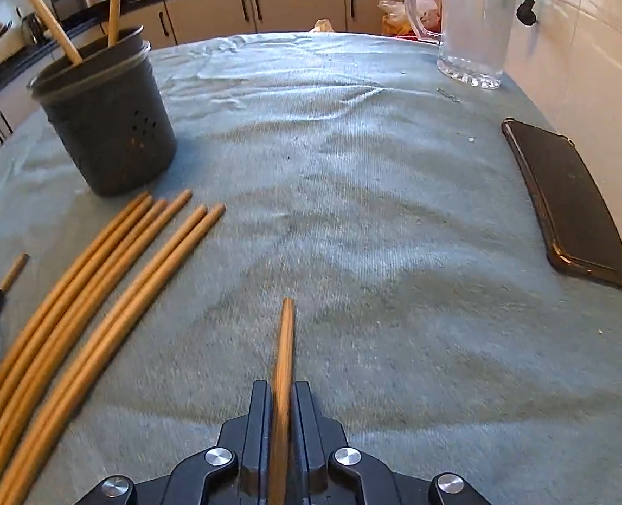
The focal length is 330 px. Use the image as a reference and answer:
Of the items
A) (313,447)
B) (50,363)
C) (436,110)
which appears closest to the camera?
(313,447)

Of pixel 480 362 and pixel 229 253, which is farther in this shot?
pixel 229 253

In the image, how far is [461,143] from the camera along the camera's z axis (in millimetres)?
228

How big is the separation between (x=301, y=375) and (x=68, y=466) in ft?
0.387

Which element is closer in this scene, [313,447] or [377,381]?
[313,447]

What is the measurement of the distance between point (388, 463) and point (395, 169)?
16.8 centimetres

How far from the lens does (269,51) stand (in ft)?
1.196

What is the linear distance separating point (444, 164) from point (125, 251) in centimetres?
20.9

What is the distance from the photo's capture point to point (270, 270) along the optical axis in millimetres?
159

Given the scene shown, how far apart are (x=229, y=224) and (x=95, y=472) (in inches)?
5.65

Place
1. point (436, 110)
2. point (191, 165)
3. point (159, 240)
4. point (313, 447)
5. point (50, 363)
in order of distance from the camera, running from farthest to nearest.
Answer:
point (436, 110)
point (191, 165)
point (159, 240)
point (50, 363)
point (313, 447)

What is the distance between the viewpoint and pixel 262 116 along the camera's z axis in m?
0.251

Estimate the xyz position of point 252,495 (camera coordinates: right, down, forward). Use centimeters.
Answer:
(-1.2, 5.3, 5.9)

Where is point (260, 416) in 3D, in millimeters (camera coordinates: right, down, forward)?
(-14, 47, 87)

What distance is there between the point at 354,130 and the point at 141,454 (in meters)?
0.237

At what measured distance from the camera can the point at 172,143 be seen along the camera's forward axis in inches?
8.54

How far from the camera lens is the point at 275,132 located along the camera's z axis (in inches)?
9.26

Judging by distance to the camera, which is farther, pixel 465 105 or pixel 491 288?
pixel 465 105

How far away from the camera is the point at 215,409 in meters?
0.118

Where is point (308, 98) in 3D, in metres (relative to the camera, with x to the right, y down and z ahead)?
(0.000, -0.134, 0.267)

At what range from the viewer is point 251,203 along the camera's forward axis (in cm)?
18.8

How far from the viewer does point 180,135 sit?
0.244m

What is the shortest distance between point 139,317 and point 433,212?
16.7 centimetres
